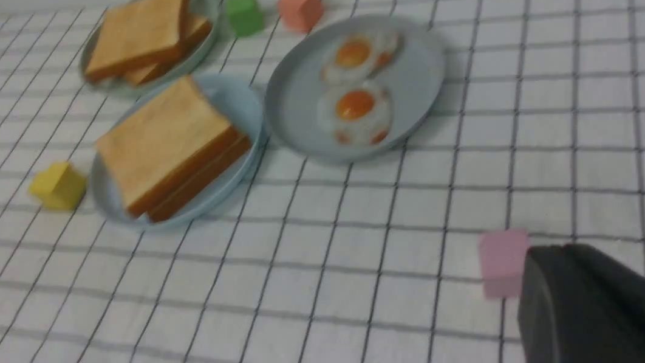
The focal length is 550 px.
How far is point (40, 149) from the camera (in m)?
0.66
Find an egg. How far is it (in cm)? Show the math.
Pixel: (353, 106)
Endpoints: (317, 112), (392, 112)
Apparent size = 392 - 317 = 75 px
True size: about 7.7 cm
Distance from the camera = focal length * true size / apparent size = 550 * 7.7 / 75 = 56.5 cm
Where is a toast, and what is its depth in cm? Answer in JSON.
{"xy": [139, 35], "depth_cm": 65.9}
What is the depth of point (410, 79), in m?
0.56
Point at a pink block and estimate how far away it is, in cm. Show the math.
Pixel: (504, 245)
Endpoints: (504, 230), (504, 297)
Apparent size = 297 - 230 = 67 px
True size: about 4.8 cm
Distance from the camera = focal length * true size / apparent size = 550 * 4.8 / 67 = 39.4 cm
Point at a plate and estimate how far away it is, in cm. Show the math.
Pixel: (410, 78)
Endpoints: (268, 127), (442, 49)
Apparent size = sqrt((442 - 268)^2 + (127 - 49)^2) = 191 px
True size: about 19.3 cm
Distance from the camera = focal length * true size / apparent size = 550 * 19.3 / 191 = 55.6 cm
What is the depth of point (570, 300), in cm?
9.1
